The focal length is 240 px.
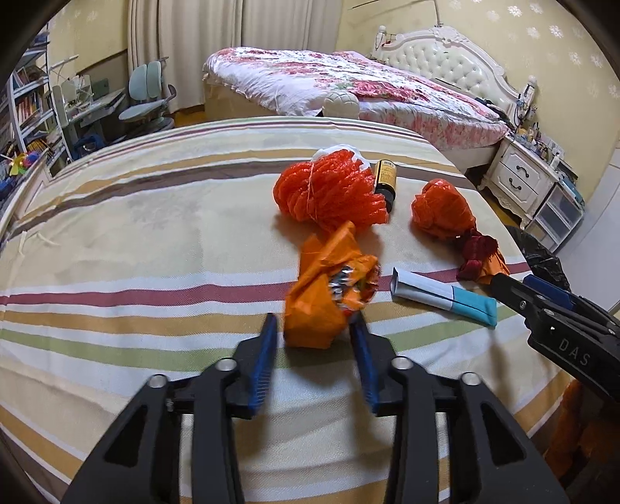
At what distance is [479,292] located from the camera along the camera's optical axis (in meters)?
0.155

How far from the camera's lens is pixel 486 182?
145.5 cm

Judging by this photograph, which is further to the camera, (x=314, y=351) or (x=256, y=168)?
(x=256, y=168)

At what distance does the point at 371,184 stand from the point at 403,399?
124mm

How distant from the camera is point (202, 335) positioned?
11.8cm

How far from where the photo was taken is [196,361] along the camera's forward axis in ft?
0.356

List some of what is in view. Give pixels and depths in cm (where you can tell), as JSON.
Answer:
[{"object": "flat white-and-teal tube", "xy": [442, 299], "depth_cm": 13.8}, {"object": "crumpled orange wrapper", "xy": [329, 287], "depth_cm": 9.9}, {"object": "frilly red-orange foam net", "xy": [329, 192]}]

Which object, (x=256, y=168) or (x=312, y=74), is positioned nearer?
(x=256, y=168)

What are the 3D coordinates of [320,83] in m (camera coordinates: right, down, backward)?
(0.020, -0.508, -0.544)

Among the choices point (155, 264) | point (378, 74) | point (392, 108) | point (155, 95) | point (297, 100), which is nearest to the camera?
point (155, 264)

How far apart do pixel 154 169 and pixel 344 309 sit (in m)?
0.268

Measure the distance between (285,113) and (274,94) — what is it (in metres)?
0.109

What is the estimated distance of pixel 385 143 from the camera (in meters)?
0.302

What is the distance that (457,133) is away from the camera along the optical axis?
33.86 inches

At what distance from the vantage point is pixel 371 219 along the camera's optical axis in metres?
0.153

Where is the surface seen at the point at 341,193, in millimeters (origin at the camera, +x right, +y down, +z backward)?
(17, -41, -142)

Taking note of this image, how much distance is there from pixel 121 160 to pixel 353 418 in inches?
15.84

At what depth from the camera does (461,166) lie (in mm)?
1151
